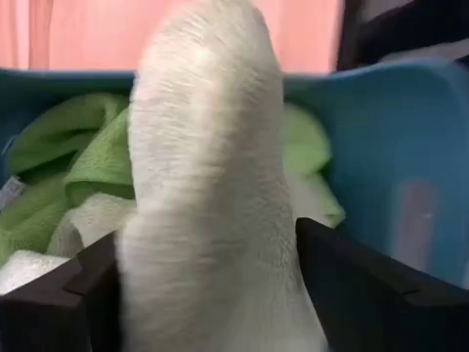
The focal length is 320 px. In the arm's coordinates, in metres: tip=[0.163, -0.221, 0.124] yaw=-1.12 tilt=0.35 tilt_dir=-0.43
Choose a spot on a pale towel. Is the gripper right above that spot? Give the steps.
Pale towel: pixel (210, 176)
Spot straight below the gripper: (226, 233)
Gap right in the image ≈ -0.015 m
Gap up in the image ≈ 0.024 m
Image right, in the arm's axes = (cos(yaw), sin(yaw)) = (cos(-1.12), sin(-1.12)) = (0.436, -0.900)
Image up, in the arm's axes = (-sin(yaw), cos(yaw)) = (0.900, 0.436)
Move = gap right × image right + gap up × image up = -0.015 × (0.436, -0.900) + 0.024 × (0.900, 0.436) = (0.015, 0.024) m
New position = tip + move = (0.163, -0.221) + (0.015, 0.024) = (0.178, -0.197) m
Length of the move = √(0.015² + 0.024²) = 0.028 m
Lined up (within 0.02 m)? 0.028 ≥ 0.02, so no
